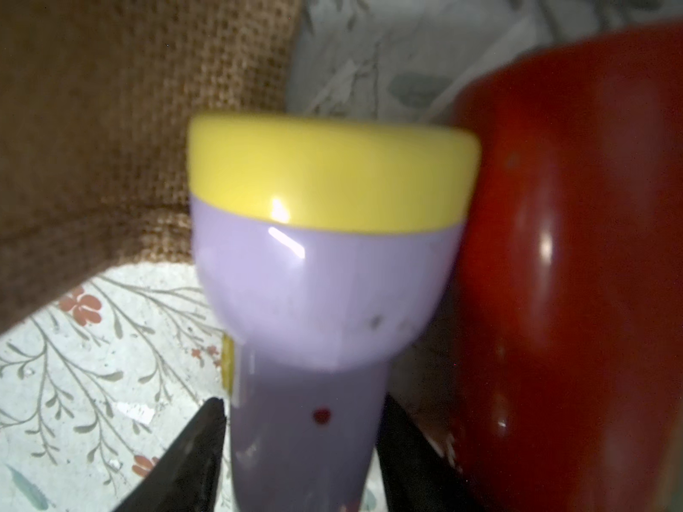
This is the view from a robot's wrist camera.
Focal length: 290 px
Query: Estimate depth: the surface at column 222, row 94. I need it in mm. Number only.
Result: 65
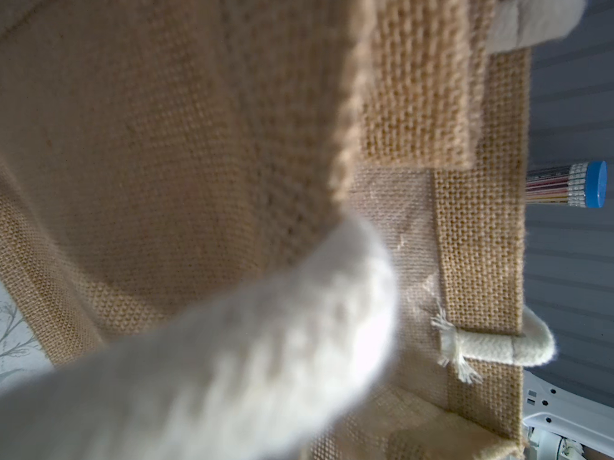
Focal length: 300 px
Query: Estimate depth: the surface at column 3, row 382. I need it in mm. Number only.
Result: 182
